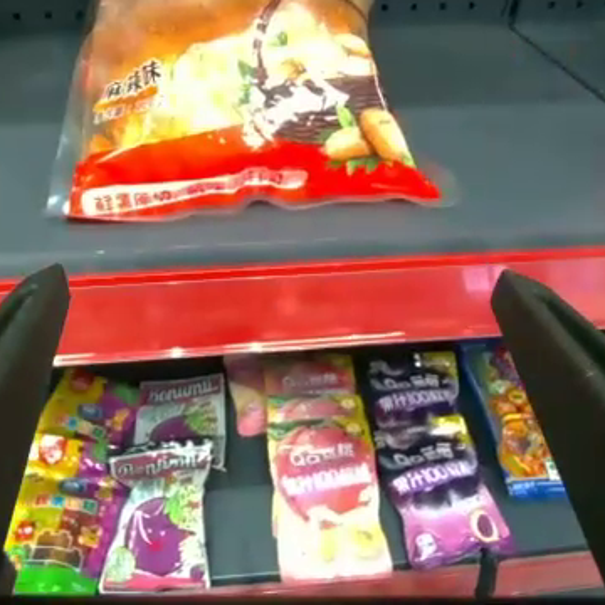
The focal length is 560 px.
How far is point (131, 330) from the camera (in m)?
0.242
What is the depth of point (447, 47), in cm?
42.1
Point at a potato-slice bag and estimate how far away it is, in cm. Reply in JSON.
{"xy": [244, 101], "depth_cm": 24.7}
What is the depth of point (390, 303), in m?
0.243
